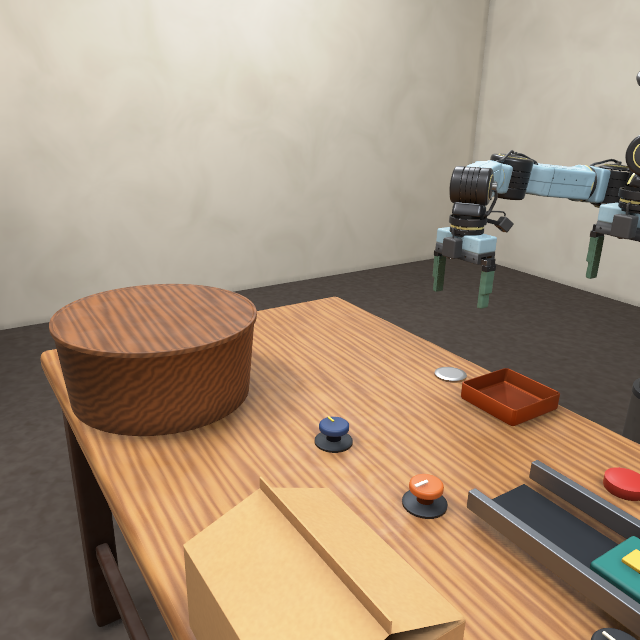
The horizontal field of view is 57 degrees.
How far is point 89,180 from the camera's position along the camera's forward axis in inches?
133.82

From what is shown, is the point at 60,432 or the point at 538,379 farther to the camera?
the point at 538,379

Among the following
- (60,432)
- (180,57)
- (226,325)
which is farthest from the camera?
(180,57)

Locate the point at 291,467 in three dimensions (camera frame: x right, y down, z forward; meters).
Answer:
(-0.044, 0.228, 0.919)

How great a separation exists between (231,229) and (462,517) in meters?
3.38

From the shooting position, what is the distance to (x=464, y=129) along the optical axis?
4845 millimetres

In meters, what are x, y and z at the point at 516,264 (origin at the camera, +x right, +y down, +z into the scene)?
(1.591, -0.449, 4.807)

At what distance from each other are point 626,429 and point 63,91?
3.12m

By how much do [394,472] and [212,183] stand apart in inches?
126.15

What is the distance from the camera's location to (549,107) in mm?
4312

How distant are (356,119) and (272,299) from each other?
1445 mm

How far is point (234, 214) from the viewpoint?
155.88 inches

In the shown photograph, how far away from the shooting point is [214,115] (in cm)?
367.9

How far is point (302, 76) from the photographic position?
392.1 cm

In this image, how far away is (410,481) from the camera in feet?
2.73

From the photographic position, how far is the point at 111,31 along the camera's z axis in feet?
10.59

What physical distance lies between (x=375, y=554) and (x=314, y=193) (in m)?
3.84

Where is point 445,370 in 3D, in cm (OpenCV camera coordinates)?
(26.3, 10.6, 124.2)

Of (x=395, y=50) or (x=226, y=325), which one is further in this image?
(x=395, y=50)

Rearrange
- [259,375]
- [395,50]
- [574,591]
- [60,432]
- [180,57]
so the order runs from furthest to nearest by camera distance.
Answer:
[395,50]
[180,57]
[60,432]
[259,375]
[574,591]

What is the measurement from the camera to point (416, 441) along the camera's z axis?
996mm

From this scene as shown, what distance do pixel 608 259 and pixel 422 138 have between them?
1.64 meters

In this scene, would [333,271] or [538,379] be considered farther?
[333,271]
